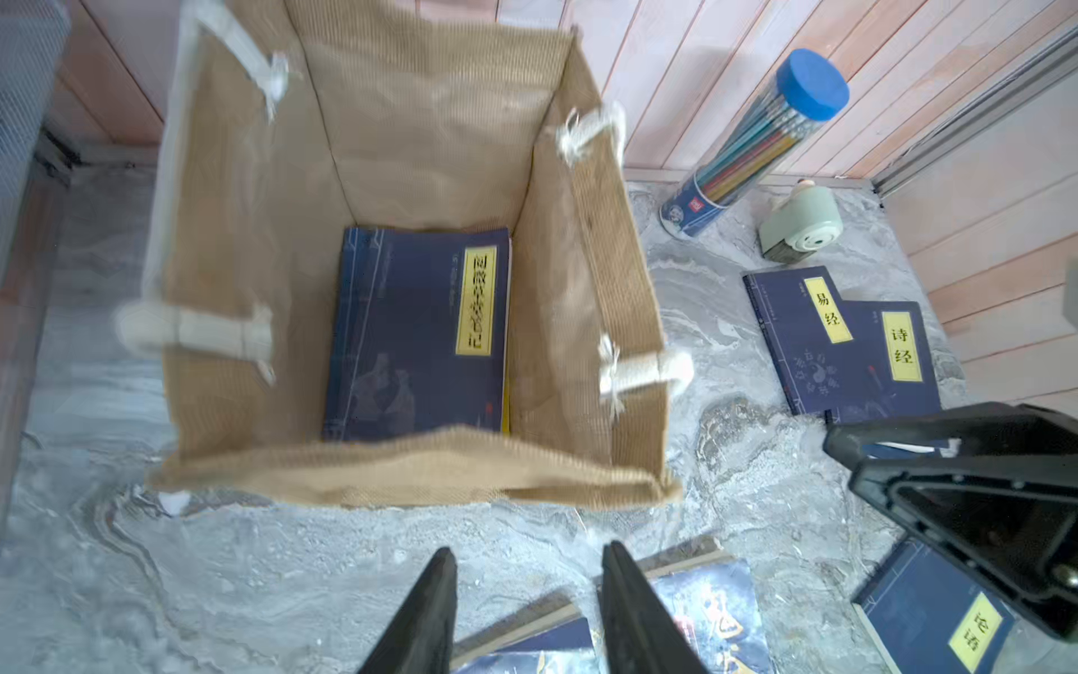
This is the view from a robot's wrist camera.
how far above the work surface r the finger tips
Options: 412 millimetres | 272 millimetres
272 millimetres
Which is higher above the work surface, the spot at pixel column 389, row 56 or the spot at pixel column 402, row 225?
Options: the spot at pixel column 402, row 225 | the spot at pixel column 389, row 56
the spot at pixel column 389, row 56
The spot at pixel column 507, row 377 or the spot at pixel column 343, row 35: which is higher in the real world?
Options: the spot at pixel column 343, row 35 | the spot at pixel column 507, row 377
the spot at pixel column 343, row 35
